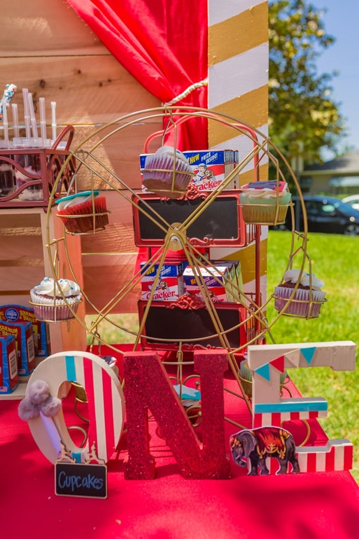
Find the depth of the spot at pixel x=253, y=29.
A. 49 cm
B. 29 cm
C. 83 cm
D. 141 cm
D
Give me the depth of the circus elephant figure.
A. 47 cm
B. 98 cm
B
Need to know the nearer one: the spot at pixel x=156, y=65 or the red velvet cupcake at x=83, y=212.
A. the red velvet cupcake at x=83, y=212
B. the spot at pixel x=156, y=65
A
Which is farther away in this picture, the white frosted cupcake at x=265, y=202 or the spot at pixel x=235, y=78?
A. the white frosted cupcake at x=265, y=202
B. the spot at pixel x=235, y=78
B
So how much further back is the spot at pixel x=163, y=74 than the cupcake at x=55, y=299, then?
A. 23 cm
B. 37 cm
B
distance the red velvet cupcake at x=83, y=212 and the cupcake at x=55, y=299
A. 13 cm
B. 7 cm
A
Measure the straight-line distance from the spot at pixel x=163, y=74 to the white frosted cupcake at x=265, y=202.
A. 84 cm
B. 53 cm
B
